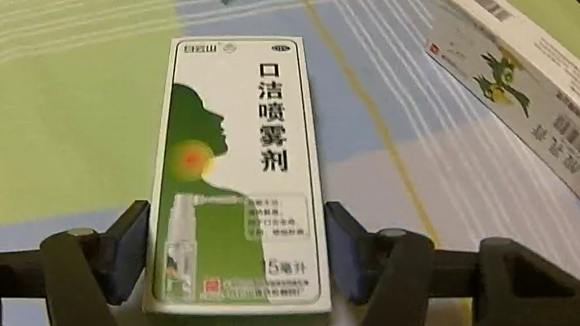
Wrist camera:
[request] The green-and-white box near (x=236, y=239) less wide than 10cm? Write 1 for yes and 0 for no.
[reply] 1
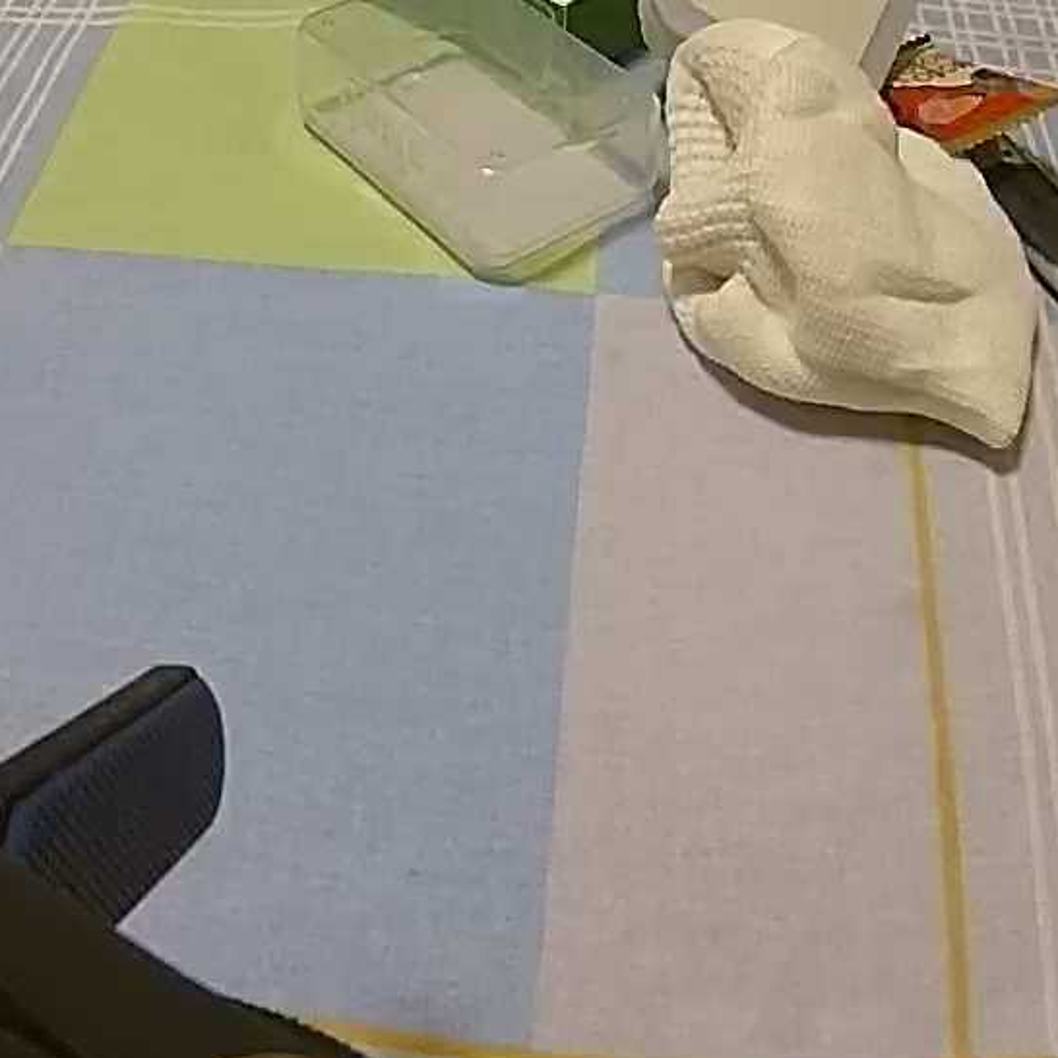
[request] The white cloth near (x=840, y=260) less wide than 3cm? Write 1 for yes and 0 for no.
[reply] 0
